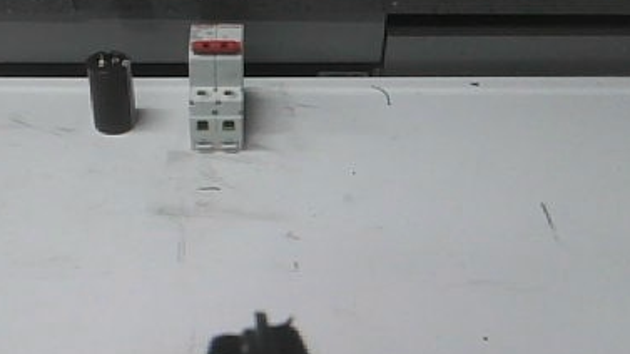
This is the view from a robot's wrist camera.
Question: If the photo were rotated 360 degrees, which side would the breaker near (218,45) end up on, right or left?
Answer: left

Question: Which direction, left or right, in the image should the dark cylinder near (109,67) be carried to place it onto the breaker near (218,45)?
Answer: right

